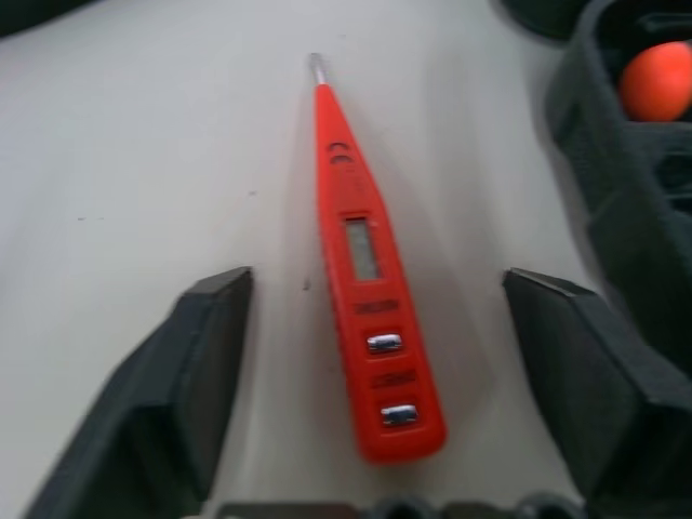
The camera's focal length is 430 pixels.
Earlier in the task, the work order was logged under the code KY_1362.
[request] does pixel (319, 75) sit closer to the lens than pixel (367, 314) does
[reply] No
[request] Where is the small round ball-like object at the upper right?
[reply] It is in the dark container.
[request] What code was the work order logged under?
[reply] The work order was logged under the code KY_1362.
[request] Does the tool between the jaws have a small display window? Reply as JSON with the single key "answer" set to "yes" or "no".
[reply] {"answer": "yes"}
[request] The small orange tester pen @ (363, 270) is how far from the camera in cm?
[reply] 9.2 cm
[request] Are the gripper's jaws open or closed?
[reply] The gripper's jaws are open.
